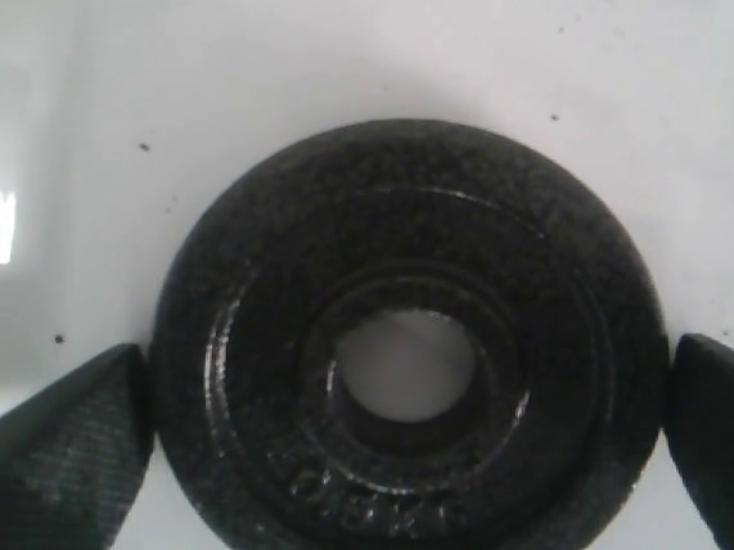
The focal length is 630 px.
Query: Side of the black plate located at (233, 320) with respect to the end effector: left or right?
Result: left
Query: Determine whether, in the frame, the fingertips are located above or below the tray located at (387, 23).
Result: Below.
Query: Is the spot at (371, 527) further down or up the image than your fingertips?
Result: Down.
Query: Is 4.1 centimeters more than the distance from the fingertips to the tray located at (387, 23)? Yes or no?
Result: No.
